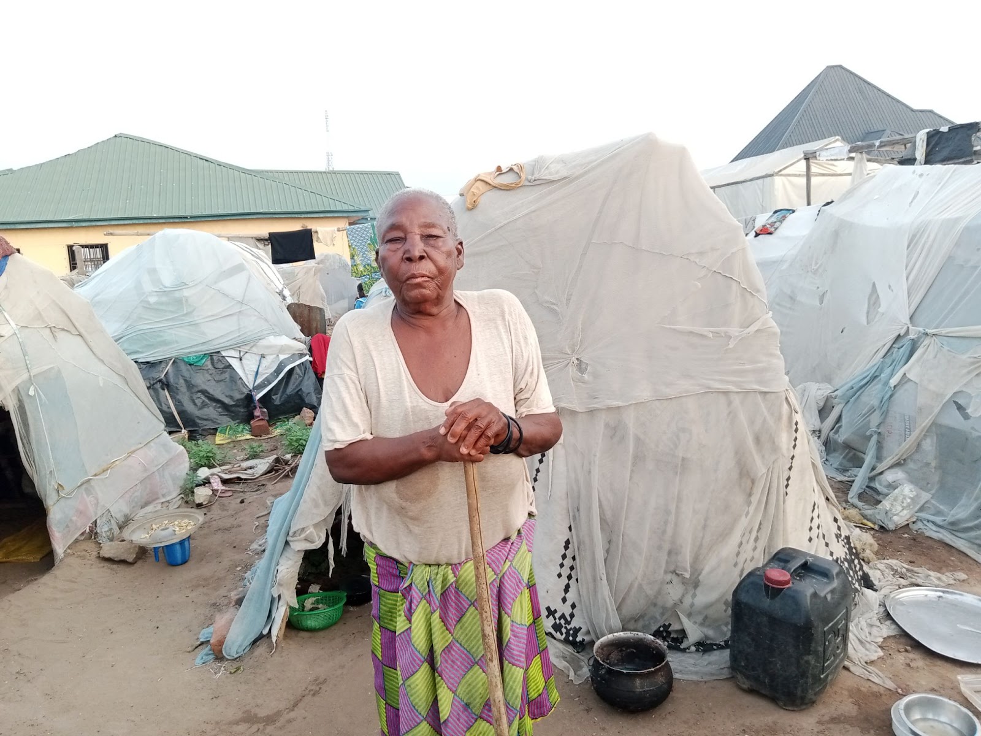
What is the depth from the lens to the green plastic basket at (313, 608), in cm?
437.1
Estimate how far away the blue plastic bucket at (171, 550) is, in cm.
561.7
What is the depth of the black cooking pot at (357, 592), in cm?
469.1
